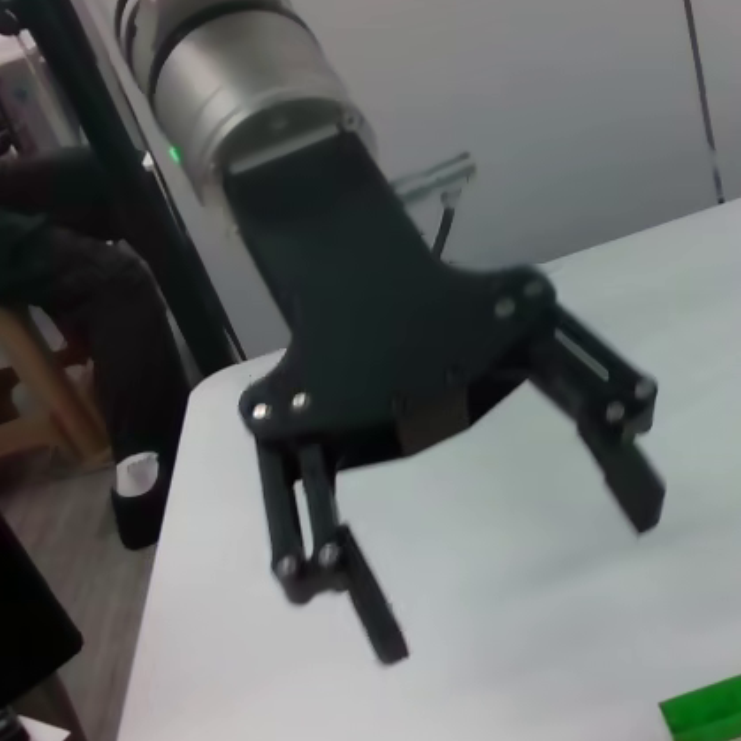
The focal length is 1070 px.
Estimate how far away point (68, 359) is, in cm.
231.2
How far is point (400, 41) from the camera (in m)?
0.725
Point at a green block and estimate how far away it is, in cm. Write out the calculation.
Location: (727, 710)
Edges: (706, 686), (724, 739)
Apparent size = √((724 - 706)² + (739 - 686)²) = 56 px
Real size ≈ 1.7 cm
Distance from the camera = focal length × real size / apparent size = 1070 × 1.7 / 56 = 32.5 cm
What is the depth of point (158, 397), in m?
2.014
